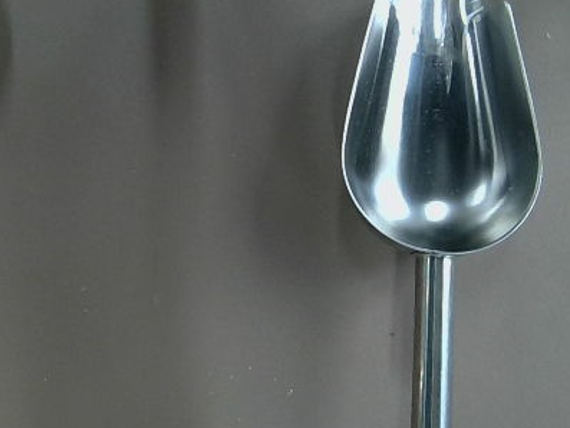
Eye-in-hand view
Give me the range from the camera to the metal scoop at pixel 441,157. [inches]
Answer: 13.5 inches.
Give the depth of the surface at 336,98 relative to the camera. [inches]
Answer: 14.4 inches.
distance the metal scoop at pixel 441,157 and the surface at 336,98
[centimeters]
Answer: 6.6 centimeters.
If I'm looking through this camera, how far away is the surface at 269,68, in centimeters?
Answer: 36.6 centimeters.
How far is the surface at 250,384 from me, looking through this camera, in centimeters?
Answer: 36.0 centimeters.
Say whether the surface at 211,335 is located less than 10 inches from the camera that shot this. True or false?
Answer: False.
